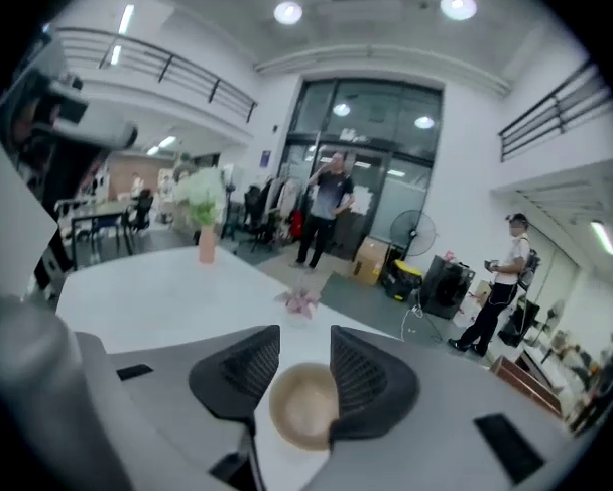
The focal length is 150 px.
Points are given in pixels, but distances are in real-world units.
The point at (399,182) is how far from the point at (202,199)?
12.3 feet.
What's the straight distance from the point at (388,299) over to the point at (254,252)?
8.5 feet.
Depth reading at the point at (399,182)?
9.8 feet.
